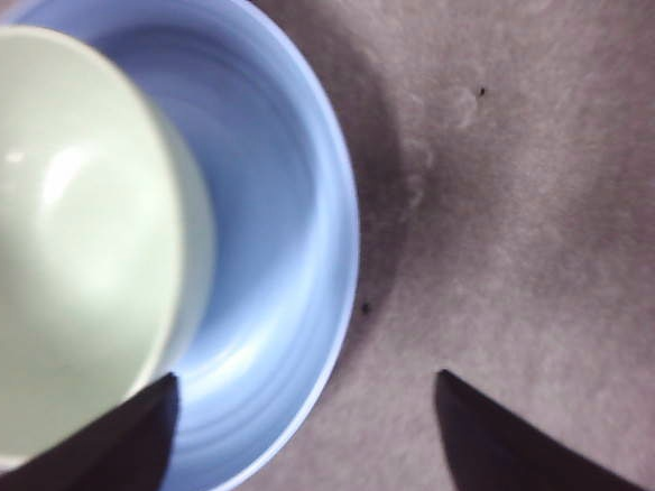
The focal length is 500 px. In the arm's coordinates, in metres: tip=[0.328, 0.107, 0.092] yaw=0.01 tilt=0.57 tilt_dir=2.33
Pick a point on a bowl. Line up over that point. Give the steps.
Bowl: pixel (48, 224)
Going straight down, the gripper lands at: (381, 354)
Error right in the image ≈ -0.144 m
Error up in the image ≈ 0.050 m
Image right, in the arm's axes = (cos(yaw), sin(yaw)) = (cos(0.01), sin(0.01)) = (1.000, 0.010)
Image up, in the arm's axes = (-sin(yaw), cos(yaw)) = (-0.010, 1.000)
Move = error right × image right + error up × image up = -0.144 × (1.000, 0.010) + 0.050 × (-0.010, 1.000) = (-0.144, 0.049) m
New position = tip + move = (0.328, 0.107) + (-0.144, 0.049) = (0.184, 0.156) m
Length of the move = √((-0.144)² + 0.049²) = 0.152 m
Lined up before the move (within 0.02 m)? 0.152 ≥ 0.02, so no
